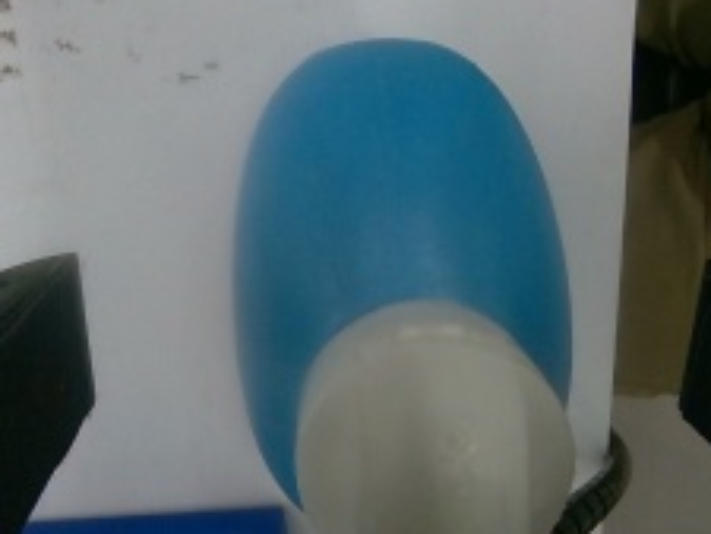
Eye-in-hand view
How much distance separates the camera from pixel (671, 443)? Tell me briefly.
Seen from the camera, pixel (671, 443) lies at a depth of 105 cm.
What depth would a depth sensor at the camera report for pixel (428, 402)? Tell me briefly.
The camera sees pixel (428, 402) at a depth of 8 cm.
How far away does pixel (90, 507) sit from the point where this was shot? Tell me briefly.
Measured from the camera, pixel (90, 507) is 30 cm away.
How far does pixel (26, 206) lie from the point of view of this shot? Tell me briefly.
The estimated depth of pixel (26, 206) from the camera is 26 cm.
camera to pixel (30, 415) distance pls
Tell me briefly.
Looking through the camera, pixel (30, 415) is about 8 cm away.
